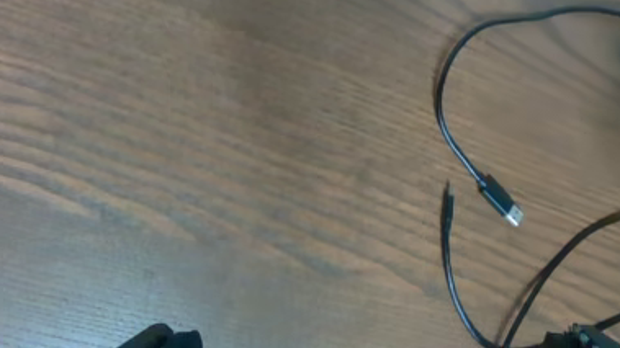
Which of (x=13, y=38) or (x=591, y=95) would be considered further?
(x=591, y=95)

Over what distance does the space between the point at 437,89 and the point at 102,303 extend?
268 mm

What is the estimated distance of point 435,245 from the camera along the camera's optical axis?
38.3cm

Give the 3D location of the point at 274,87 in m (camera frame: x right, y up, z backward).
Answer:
(-0.023, 0.059, -0.368)

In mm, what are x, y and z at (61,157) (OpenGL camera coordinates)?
(-148, 10, -339)

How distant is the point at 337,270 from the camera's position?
1.204 feet

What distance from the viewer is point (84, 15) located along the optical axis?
13.70 inches

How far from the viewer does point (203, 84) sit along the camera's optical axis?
359 mm

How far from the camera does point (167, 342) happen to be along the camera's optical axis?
0.095 meters

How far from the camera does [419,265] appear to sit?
1.245ft

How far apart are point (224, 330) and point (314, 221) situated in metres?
0.091

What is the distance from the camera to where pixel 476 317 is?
1.265 feet

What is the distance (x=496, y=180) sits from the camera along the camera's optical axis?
0.397 metres

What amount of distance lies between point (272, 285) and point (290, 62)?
152 mm

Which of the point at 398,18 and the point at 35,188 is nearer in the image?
the point at 35,188

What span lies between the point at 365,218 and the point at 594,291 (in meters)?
0.205

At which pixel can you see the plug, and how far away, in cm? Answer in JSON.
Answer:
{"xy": [503, 201], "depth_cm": 39.0}

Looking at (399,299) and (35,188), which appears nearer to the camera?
(35,188)
